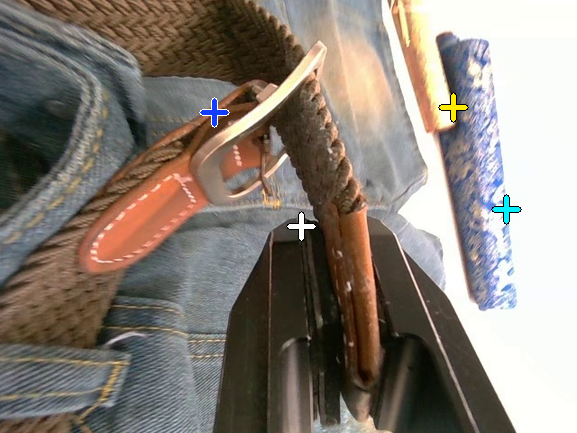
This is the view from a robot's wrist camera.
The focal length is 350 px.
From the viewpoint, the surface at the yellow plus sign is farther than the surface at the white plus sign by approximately 437 millimeters.
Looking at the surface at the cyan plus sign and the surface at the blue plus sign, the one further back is the surface at the cyan plus sign.
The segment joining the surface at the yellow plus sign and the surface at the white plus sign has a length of 522 millimeters.
